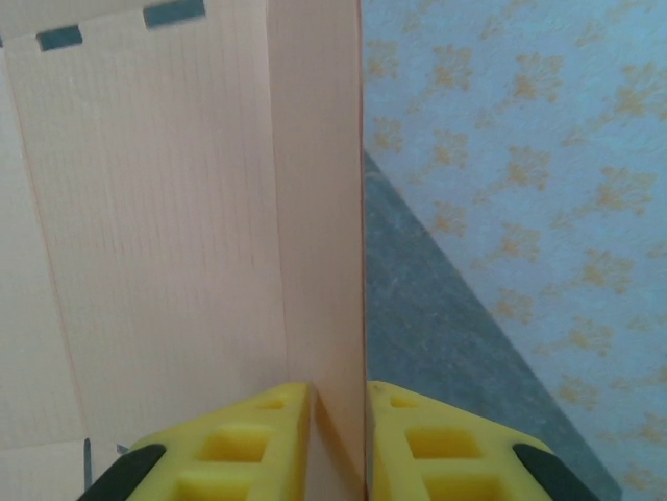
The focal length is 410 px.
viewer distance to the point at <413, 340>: 0.48 metres
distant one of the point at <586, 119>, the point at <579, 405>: the point at <579, 405>
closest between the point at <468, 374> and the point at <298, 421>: the point at <298, 421>
